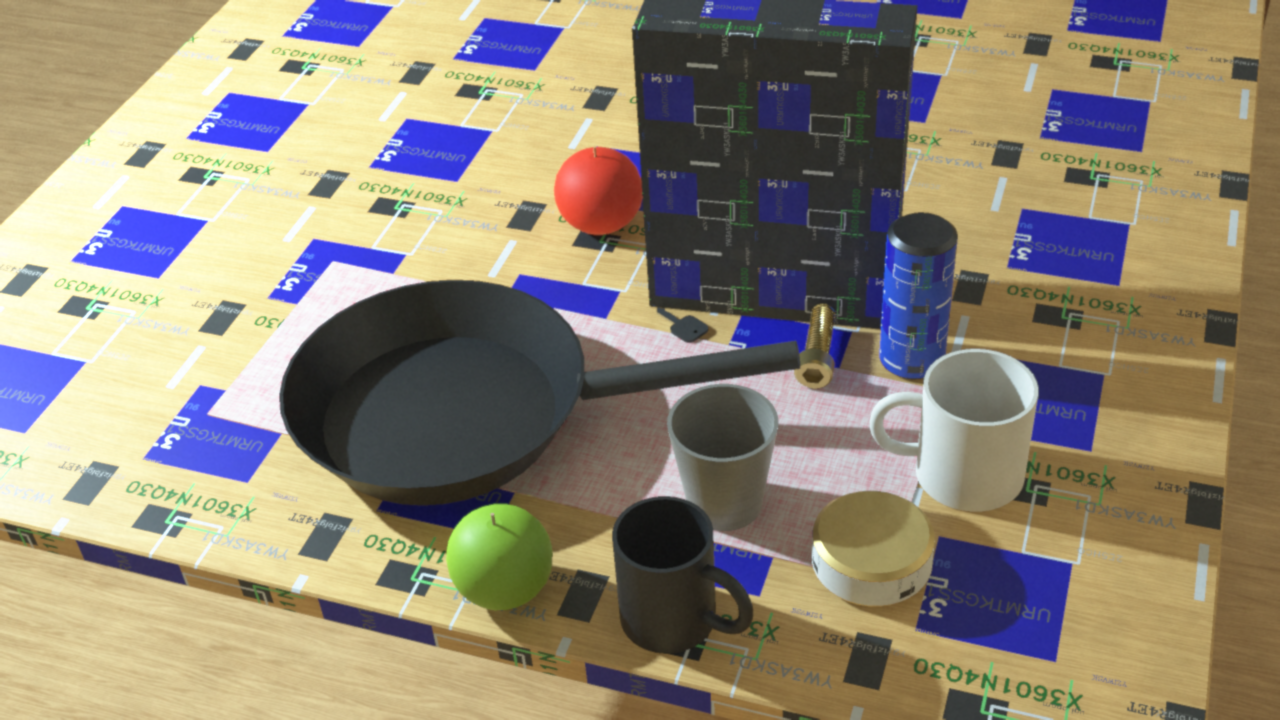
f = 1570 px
In terms of distance to the camera, between the can near (872, 548) and the key near (684, 326) the larger belongs to the key.
The depth at pixel (632, 153) is 5.0ft.
For pixel (520, 10) versus pixel (347, 359), closer to the camera is pixel (347, 359).
The actual distance between the key near (684, 326) and the can near (872, 548) is close to 1.0ft.
Between pixel (459, 365) and the bolt near (817, 350), the distance is 1.0ft.
